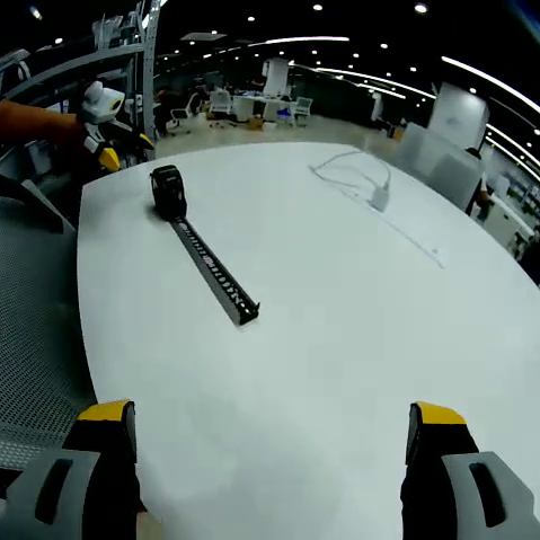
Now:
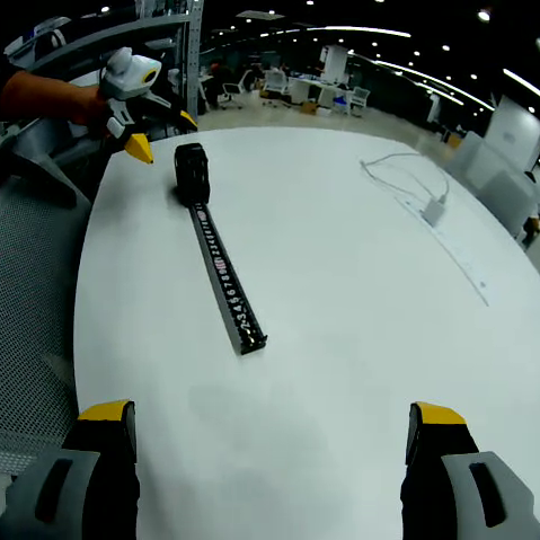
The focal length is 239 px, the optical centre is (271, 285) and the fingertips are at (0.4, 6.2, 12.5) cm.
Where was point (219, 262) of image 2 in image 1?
[207, 259]
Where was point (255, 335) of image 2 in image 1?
[249, 306]
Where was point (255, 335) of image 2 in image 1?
[249, 306]
